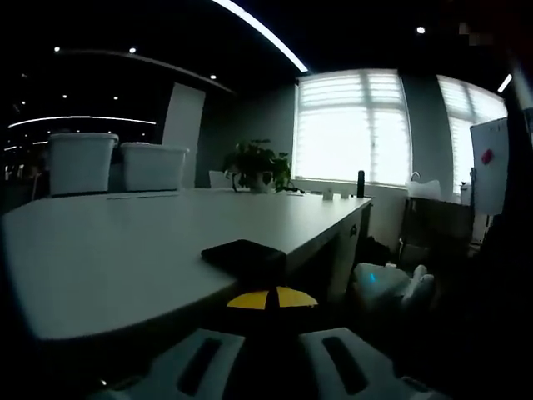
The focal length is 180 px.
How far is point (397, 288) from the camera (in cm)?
9.9
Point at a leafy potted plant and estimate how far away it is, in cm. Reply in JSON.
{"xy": [261, 170], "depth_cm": 97.1}
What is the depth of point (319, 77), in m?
2.30
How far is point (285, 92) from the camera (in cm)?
262.2
